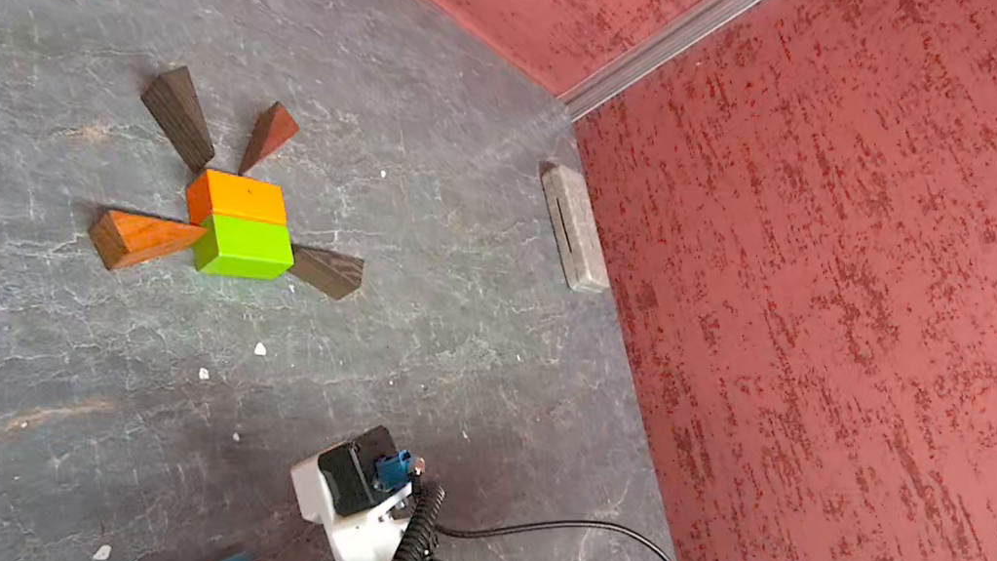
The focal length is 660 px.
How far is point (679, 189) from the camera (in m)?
0.97
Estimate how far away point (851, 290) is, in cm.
80.0
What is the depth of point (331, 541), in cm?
31.3
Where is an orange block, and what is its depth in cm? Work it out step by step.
Position in the image: (238, 197)
Opposite edges: (186, 196), (282, 199)
Apparent size = sqrt((282 - 186)**2 + (199 - 196)**2) = 96 px
True size ~ 6.6 cm
Distance = focal length * true size / apparent size = 660 * 6.6 / 96 = 45.4 cm
